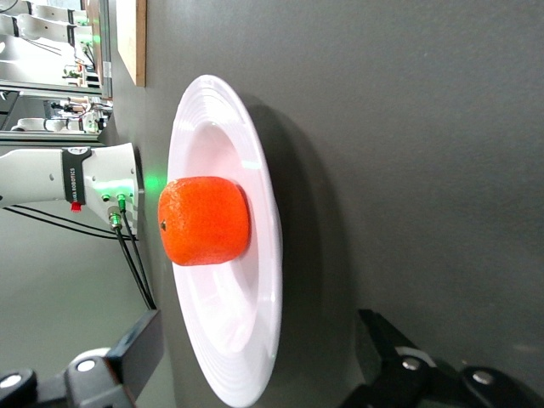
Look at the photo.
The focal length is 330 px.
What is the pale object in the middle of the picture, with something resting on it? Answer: A white plate
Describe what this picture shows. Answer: The picture, which appears turned on its side, shows an orange fruit on a white oval plate on a dark grey surface, with black gripper fingers at the bottom and a white robot arm with a green light on the left.
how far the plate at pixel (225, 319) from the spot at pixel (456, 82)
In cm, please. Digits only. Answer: 21.5
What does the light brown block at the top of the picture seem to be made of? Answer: It seems to be made of wood.
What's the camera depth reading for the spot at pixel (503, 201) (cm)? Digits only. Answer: 9.8
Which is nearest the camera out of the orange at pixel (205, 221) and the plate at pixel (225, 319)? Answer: orange
